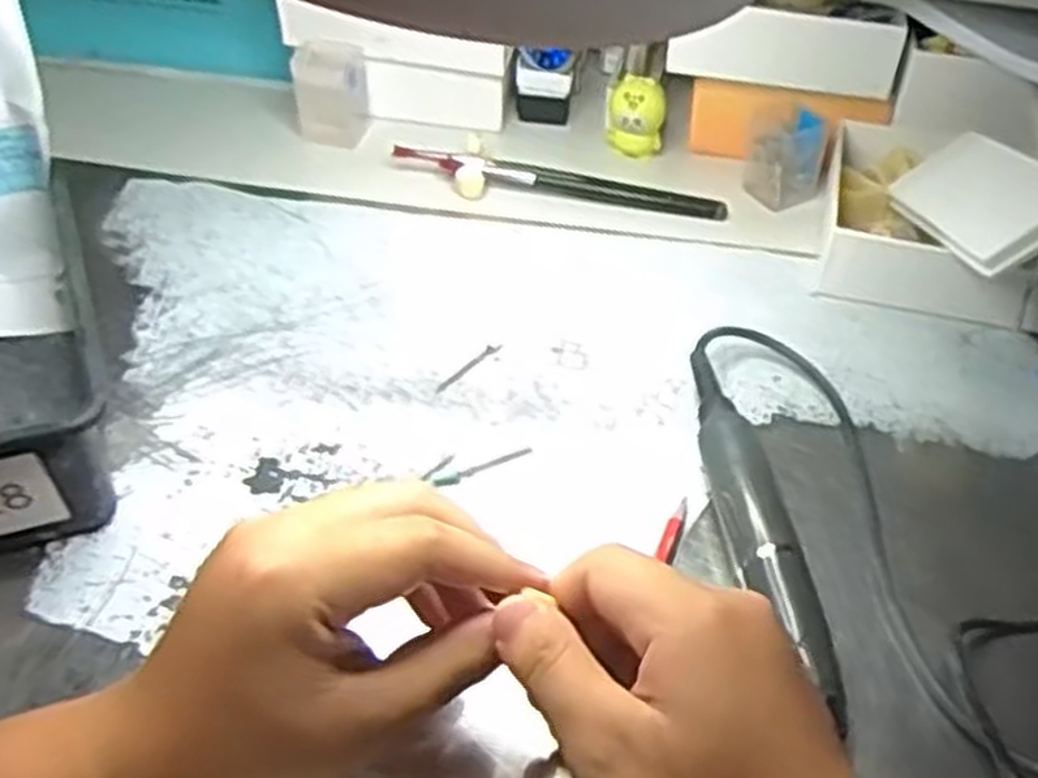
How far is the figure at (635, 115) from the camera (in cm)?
63.2
